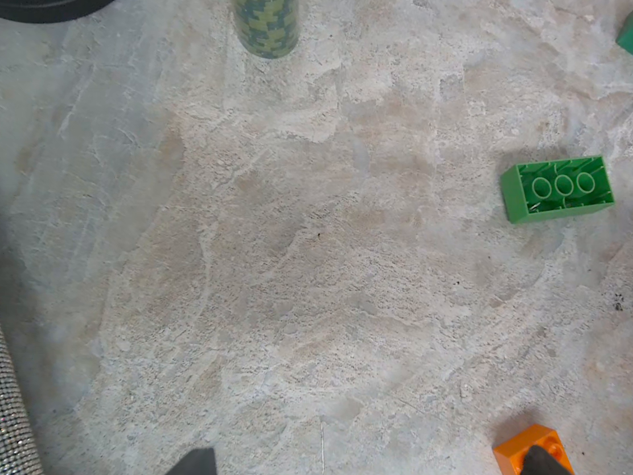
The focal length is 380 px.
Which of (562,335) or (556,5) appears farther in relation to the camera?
(556,5)

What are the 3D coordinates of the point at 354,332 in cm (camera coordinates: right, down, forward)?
(2.2, 5.0, 21.3)

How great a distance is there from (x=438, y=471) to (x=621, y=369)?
13.2cm

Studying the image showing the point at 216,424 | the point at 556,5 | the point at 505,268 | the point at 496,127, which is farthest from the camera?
the point at 556,5

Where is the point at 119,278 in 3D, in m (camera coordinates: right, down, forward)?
(-0.101, 0.020, 0.216)

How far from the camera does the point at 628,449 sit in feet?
0.67

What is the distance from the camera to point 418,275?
0.729 ft

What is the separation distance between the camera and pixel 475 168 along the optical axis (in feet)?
0.78

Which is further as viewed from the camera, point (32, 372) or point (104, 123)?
point (104, 123)

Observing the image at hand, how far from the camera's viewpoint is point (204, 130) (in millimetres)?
237

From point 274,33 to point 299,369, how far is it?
0.18 meters

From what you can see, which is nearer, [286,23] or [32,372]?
[32,372]

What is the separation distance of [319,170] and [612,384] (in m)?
0.22

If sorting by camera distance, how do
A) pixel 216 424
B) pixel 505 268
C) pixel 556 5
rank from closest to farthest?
pixel 216 424
pixel 505 268
pixel 556 5

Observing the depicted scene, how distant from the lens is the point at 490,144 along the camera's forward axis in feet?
0.80

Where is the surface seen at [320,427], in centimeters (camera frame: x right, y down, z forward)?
(0.3, 9.4, 20.2)

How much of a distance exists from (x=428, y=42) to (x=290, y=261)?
17.1cm

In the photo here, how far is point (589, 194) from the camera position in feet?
0.74

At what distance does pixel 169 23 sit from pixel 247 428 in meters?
0.23

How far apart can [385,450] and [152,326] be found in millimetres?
137

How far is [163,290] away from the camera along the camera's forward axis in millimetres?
216

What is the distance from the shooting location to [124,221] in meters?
0.22

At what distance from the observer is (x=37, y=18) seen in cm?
24.4
